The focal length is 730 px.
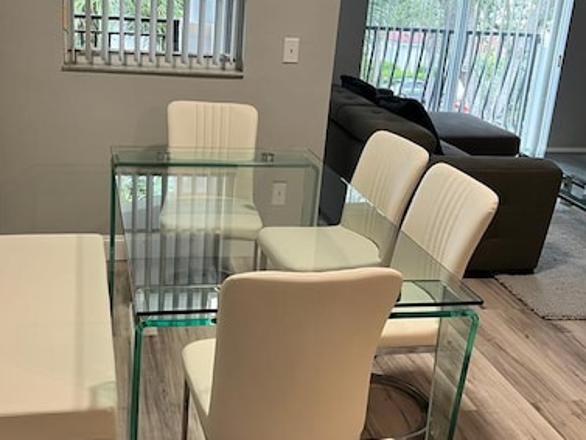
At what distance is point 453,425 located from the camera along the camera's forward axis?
1.98m

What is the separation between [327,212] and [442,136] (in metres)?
2.66

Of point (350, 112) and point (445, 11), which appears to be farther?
point (445, 11)

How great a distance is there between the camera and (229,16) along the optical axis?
3336mm

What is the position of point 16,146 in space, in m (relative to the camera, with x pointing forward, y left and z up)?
(3.21, 1.25, 0.33)

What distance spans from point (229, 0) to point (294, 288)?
87.2 inches

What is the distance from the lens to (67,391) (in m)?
1.70

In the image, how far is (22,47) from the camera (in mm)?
3072

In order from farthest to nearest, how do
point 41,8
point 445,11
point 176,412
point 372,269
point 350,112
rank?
point 445,11
point 350,112
point 41,8
point 176,412
point 372,269

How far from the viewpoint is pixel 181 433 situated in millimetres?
2348

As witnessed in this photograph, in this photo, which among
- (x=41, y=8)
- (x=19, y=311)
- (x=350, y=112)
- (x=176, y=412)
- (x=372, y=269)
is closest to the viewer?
(x=372, y=269)

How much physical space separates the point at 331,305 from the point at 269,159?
1634 millimetres

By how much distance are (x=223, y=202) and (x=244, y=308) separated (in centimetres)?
126

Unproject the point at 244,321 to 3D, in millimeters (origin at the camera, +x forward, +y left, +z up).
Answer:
(1484, 99, -205)

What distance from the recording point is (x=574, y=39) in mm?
6215

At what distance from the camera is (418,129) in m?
3.59

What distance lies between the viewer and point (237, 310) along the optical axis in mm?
1466

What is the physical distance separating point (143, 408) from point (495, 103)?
4.79 meters

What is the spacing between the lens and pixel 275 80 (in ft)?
11.1

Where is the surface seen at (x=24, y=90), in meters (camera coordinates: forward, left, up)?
(3.13, 1.19, 0.57)

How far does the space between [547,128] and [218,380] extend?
18.1 ft

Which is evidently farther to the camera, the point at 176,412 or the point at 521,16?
the point at 521,16

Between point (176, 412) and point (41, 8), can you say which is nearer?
point (176, 412)
